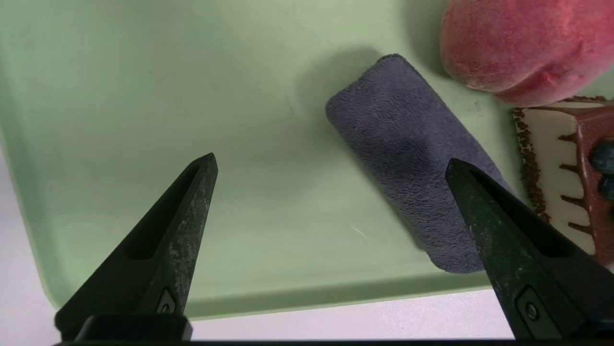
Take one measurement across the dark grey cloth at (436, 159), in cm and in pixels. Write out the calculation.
Physical size ~ 5.0 cm
Opposite edges: (387, 196), (471, 135)
Size in the image = sqrt((471 - 387)**2 + (196 - 135)**2) = 104 px
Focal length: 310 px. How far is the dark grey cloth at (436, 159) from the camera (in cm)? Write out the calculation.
Depth = focal length * physical size / size in the image = 310 * 5.0 / 104 = 14.9 cm
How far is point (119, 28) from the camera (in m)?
0.170
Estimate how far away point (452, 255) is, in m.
0.166
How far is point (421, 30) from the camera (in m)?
0.176
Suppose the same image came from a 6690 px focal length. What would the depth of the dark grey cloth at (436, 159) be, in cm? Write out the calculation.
Depth = focal length * physical size / size in the image = 6690 * 5.0 / 104 = 321.6 cm
